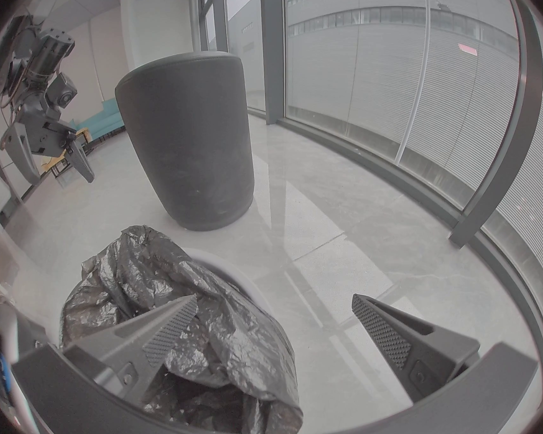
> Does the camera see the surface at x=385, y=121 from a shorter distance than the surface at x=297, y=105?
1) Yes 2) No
1)
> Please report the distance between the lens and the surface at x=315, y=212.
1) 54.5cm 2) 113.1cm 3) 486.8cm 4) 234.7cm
1)
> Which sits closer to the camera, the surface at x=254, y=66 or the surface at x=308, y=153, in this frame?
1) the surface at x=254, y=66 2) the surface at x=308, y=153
2)
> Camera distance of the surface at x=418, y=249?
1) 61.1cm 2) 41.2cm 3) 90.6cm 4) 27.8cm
2)
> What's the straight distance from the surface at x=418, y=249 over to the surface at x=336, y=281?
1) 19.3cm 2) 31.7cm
2)
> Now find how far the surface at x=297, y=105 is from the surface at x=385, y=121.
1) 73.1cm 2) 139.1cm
1)
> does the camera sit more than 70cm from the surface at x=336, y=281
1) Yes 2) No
2)
